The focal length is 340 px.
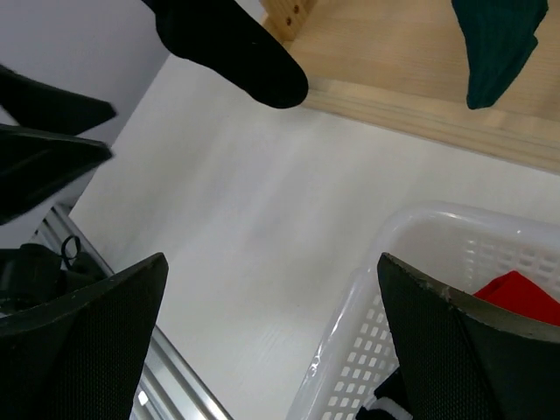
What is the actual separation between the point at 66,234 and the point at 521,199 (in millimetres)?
713

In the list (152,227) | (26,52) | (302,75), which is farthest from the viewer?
(26,52)

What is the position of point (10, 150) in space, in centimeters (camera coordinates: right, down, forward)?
(-17.0, -4.0, 21.4)

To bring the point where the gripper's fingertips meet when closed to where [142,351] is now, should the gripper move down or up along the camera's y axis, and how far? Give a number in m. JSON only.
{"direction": "down", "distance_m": 0.029}

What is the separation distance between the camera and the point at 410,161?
350 millimetres

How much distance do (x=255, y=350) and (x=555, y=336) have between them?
32.9 centimetres

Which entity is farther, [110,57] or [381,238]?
[110,57]

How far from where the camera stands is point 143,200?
56.5cm

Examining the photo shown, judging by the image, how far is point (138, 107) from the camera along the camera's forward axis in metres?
0.688

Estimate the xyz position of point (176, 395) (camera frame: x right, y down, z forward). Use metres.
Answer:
(-0.121, 0.212, 0.396)

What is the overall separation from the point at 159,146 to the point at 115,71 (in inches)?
9.65

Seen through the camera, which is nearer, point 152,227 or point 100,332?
point 100,332

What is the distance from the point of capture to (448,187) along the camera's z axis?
0.322 m

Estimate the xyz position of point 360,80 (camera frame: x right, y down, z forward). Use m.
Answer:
(0.098, -0.162, 0.417)

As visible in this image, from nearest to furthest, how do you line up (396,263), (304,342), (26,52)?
(396,263) < (304,342) < (26,52)

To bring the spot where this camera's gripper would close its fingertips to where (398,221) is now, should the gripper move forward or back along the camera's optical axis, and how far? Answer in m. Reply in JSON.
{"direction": "forward", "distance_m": 0.080}

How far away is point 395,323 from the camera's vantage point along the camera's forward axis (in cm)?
13.2

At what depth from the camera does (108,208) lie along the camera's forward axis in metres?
0.613

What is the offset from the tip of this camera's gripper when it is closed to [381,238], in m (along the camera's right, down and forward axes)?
(0.072, -0.003, 0.082)

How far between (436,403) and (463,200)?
0.836 feet

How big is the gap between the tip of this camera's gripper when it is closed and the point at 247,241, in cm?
27.7

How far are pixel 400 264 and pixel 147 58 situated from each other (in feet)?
2.545

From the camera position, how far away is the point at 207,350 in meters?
0.396

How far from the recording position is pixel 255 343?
0.367 meters

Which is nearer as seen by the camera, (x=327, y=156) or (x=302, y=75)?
(x=302, y=75)

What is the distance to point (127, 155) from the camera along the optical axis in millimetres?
644

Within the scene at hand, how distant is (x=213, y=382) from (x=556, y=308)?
1.059 feet
